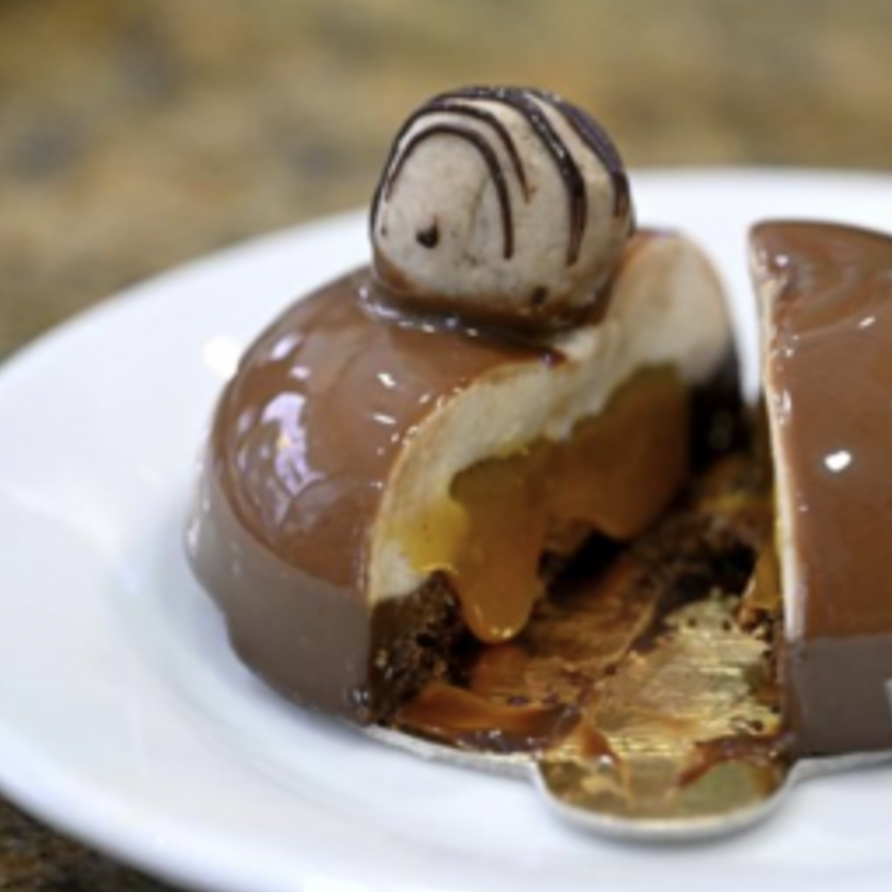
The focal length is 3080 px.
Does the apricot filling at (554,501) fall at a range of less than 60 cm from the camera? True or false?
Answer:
true
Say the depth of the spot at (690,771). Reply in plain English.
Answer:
The spot at (690,771) sits 26.8 cm from the camera.
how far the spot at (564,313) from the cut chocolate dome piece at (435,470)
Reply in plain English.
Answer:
The Euclidean distance from the spot at (564,313) to the cut chocolate dome piece at (435,470) measures 2.2 cm.
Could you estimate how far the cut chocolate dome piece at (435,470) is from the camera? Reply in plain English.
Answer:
The cut chocolate dome piece at (435,470) lies at roughly 28.6 cm from the camera.
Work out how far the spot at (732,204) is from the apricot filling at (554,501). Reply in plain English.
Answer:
distance from the spot at (732,204) to the apricot filling at (554,501) is roughly 7.4 cm
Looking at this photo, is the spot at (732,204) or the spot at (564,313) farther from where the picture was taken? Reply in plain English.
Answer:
Of the spot at (732,204) and the spot at (564,313), the more remote from the camera is the spot at (732,204).
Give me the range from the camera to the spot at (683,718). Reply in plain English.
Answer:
The camera sees the spot at (683,718) at a depth of 28.1 cm.
